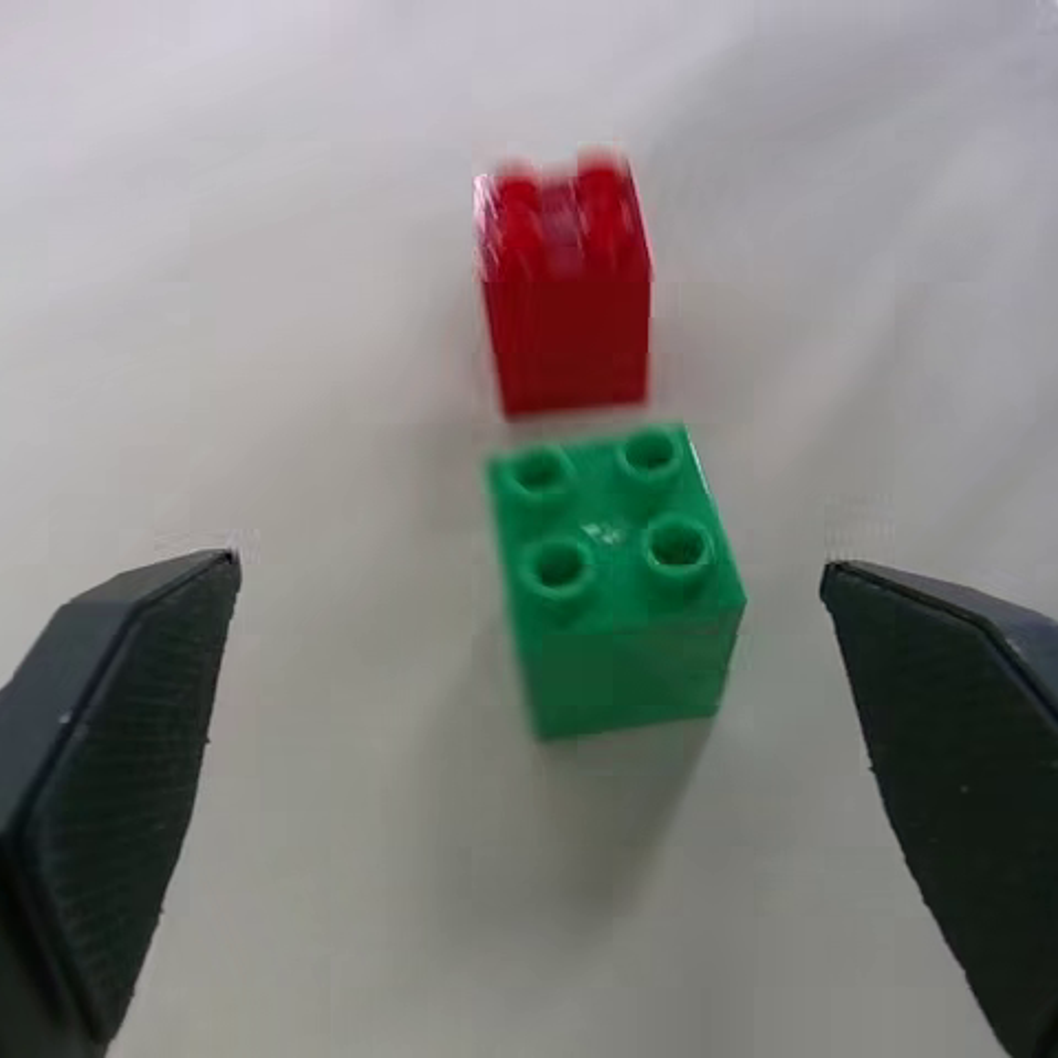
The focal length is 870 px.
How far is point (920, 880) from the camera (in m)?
0.08
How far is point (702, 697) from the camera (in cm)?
13.6
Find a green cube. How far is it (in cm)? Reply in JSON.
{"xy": [627, 596], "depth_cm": 12.2}
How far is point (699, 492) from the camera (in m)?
0.13
